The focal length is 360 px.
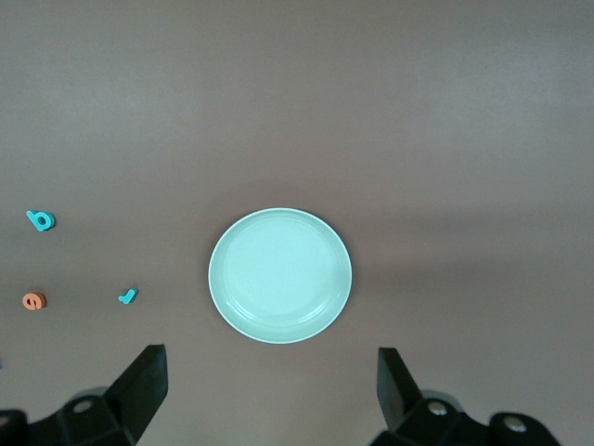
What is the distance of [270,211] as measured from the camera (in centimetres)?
47.9

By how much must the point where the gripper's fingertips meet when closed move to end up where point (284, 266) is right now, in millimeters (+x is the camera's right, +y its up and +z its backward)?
(-10, 0, -350)

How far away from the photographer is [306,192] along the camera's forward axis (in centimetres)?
49.6

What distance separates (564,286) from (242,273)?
0.480 metres

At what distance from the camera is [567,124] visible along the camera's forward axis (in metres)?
0.487

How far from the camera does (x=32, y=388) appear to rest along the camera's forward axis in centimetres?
54.8

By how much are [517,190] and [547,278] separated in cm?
14.6

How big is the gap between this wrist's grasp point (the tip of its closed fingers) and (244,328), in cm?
37.1

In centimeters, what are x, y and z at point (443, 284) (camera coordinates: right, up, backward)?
(21.3, -8.9, -52.9)

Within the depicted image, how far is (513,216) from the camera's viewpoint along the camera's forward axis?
511 millimetres

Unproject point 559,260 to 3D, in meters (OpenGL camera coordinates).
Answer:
(0.384, -0.053, -0.526)

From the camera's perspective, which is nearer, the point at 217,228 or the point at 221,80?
the point at 221,80

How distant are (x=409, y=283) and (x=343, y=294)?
0.336 feet

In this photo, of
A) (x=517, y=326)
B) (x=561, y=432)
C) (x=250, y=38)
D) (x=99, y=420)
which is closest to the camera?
(x=99, y=420)

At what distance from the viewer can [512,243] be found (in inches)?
20.43

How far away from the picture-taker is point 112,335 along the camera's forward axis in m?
0.533

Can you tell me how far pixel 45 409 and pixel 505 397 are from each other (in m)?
0.728

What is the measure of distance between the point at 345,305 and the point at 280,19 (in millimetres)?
397

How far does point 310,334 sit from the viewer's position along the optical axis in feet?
1.703

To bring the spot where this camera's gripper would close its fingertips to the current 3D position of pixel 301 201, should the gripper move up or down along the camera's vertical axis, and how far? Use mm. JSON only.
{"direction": "up", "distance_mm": 92}

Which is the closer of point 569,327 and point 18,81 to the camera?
point 18,81

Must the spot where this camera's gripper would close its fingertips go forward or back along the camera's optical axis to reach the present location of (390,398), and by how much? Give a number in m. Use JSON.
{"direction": "back", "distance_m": 0.035}

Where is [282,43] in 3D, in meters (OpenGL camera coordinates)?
(-0.021, 0.231, -0.456)

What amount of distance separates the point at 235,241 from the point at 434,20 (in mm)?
389

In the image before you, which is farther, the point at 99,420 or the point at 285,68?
the point at 285,68

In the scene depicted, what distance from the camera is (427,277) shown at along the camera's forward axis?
1.726 ft

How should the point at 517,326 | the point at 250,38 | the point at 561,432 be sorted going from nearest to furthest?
the point at 250,38, the point at 517,326, the point at 561,432
